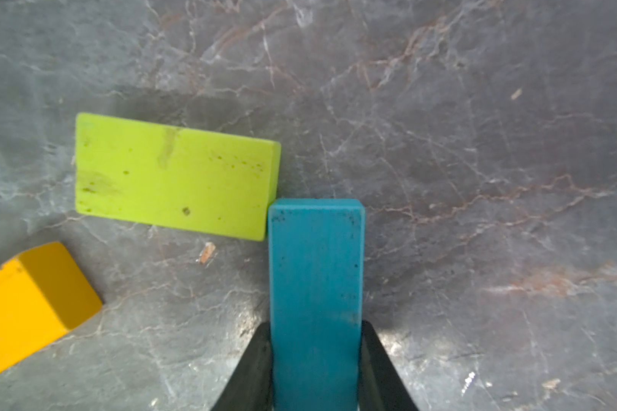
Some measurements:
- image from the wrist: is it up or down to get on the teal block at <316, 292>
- up
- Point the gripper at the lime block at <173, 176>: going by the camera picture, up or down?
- up
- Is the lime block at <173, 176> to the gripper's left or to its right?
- left
